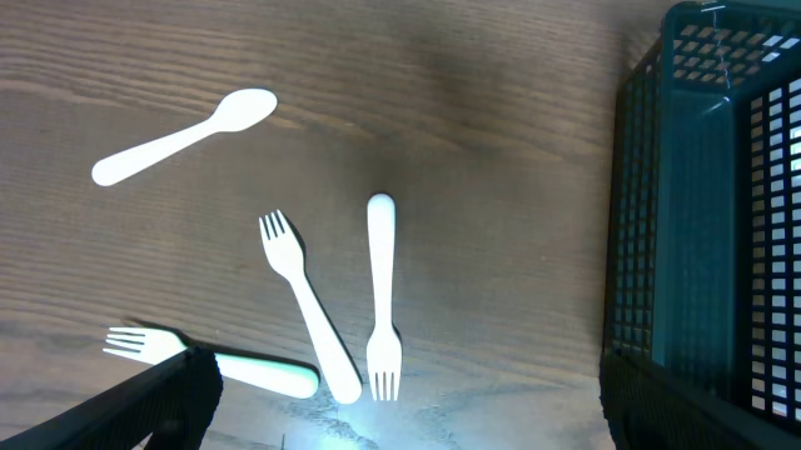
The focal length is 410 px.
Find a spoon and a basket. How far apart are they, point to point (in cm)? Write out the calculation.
Spoon: pixel (245, 106), depth ≈ 34.0 cm
Basket: pixel (705, 260), depth ≈ 32.7 cm
Offset across the image ≈ 39.8 cm
Depth offset = 34.0 - 32.7 = 1.3 cm
Total distance = √(offset across the image² + depth offset²) = √(39.8² + 1.3²) = 39.8 cm
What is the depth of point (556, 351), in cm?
31.8
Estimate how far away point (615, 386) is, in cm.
8.8
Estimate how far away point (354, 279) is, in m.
0.323
